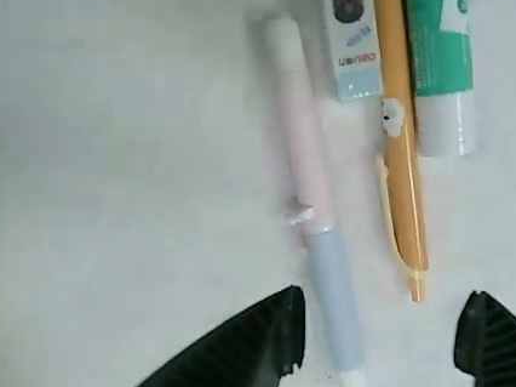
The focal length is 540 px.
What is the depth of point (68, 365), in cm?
20.7
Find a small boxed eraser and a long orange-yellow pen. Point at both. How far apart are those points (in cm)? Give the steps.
Small boxed eraser: at (356, 67), depth ≈ 18.3 cm
Long orange-yellow pen: at (401, 183), depth ≈ 20.4 cm
Gap across the image ≈ 4.2 cm
Depth gap = 20.4 - 18.3 = 2.1 cm
Straight-line distance = sqrt(gap across the image^2 + depth gap^2) = sqrt(4.2^2 + 2.1^2) = 4.7 cm
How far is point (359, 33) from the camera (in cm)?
18.1
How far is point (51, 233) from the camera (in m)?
0.194
